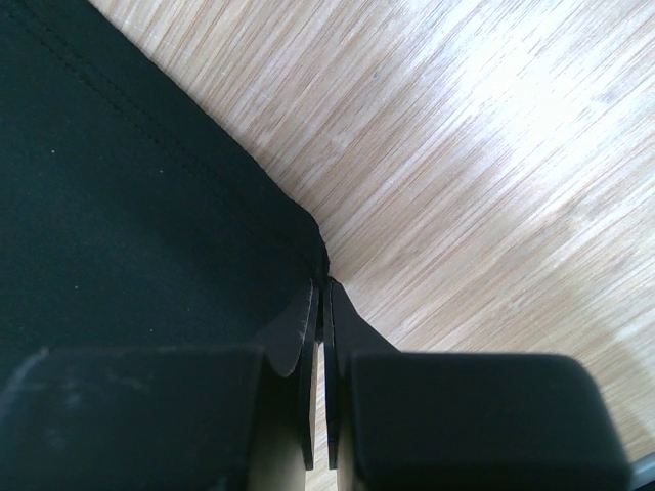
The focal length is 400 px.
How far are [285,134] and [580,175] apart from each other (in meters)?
0.101

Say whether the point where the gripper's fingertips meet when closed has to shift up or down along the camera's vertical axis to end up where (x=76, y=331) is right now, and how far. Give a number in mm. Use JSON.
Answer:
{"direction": "down", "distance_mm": 22}

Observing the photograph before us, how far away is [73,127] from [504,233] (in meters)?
0.158

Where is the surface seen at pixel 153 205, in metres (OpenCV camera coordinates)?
(-0.066, -0.015, 0.151)

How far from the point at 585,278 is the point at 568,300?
1.0cm

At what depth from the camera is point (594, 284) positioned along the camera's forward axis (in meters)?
0.147

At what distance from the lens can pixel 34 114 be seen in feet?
0.459

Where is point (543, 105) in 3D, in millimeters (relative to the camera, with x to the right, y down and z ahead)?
(68, -44, 126)

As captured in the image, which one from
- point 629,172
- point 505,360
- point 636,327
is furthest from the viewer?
point 636,327

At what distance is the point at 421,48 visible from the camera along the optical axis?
0.124 m

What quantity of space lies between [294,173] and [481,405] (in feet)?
0.395

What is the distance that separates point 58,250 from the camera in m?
0.163

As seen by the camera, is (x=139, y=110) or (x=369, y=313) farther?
(x=369, y=313)

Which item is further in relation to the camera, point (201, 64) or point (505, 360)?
point (201, 64)

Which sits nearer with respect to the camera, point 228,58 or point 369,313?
point 228,58

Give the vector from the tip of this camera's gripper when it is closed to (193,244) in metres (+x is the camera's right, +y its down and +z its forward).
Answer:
(-0.050, -0.018, 0.007)

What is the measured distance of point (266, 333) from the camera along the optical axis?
0.094 m

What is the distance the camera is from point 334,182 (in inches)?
5.63

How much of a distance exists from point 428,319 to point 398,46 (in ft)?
0.329

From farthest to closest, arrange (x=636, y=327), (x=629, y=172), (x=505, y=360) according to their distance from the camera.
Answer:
(x=636, y=327) > (x=629, y=172) > (x=505, y=360)

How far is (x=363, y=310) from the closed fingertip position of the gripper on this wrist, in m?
0.023

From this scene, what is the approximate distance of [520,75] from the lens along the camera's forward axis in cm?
12.3

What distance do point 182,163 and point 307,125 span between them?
47 millimetres

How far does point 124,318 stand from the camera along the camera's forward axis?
174 millimetres

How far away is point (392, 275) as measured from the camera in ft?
0.507

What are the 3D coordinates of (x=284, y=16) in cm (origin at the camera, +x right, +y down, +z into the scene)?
(-1.4, -7.1, 12.4)

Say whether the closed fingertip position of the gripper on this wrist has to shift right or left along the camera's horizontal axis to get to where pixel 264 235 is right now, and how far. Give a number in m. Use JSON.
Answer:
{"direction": "left", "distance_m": 0.022}
